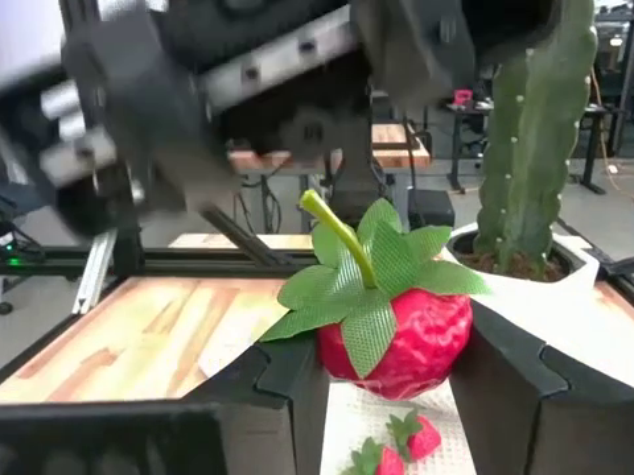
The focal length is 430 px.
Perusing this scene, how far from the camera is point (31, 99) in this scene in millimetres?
146

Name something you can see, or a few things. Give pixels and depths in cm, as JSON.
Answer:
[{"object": "large red strawberry", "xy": [398, 346], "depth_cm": 7.7}]

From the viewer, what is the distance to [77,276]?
704 millimetres

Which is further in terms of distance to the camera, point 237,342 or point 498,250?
point 237,342

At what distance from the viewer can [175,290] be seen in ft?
2.116

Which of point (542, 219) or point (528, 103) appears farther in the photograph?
point (542, 219)

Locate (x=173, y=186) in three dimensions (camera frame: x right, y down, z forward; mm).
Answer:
(-44, -16, 137)

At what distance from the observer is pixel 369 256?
90 mm

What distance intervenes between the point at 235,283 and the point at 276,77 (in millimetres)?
539

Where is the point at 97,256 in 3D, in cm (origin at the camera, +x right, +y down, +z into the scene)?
(-30.8, 2.7, 63.1)

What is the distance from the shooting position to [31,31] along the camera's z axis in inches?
137.24

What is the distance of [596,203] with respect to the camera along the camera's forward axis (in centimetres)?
354.4

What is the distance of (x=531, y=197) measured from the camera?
13.06 inches

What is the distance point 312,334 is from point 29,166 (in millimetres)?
121

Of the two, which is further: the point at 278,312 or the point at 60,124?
the point at 278,312

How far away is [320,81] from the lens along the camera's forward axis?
0.493ft

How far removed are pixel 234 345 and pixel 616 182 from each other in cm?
468.3

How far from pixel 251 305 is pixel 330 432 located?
10.08 inches
